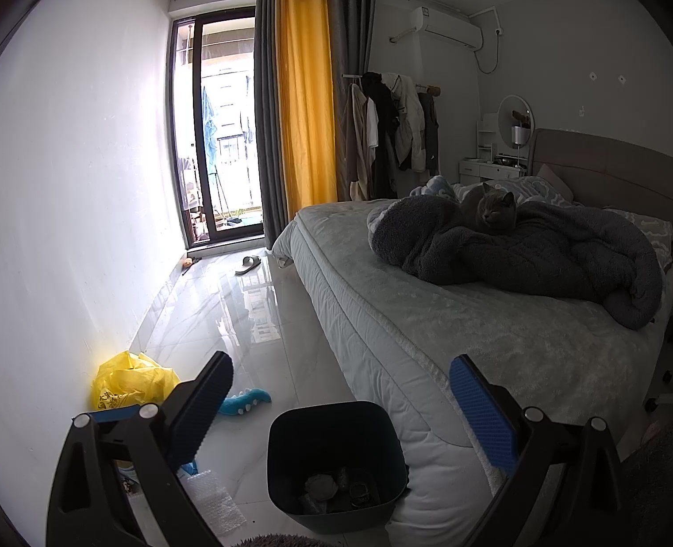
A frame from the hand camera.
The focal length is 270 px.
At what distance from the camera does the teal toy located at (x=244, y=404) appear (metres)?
Depth: 0.745 metres.
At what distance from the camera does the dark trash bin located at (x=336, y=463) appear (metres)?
Depth: 0.514 metres.
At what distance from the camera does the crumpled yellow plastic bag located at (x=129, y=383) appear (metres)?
Depth: 0.632 metres.
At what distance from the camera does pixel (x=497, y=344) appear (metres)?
Depth: 0.333 metres.
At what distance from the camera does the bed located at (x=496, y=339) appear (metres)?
Depth: 0.345 metres.
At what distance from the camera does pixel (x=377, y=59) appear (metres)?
Depth: 1.811 metres.
